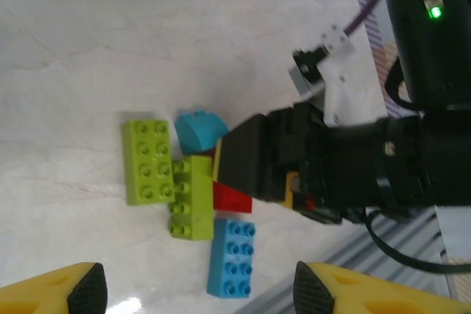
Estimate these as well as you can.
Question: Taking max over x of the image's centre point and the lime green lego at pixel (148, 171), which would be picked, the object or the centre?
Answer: the centre

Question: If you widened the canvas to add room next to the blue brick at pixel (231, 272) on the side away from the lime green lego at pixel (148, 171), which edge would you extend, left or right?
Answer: right

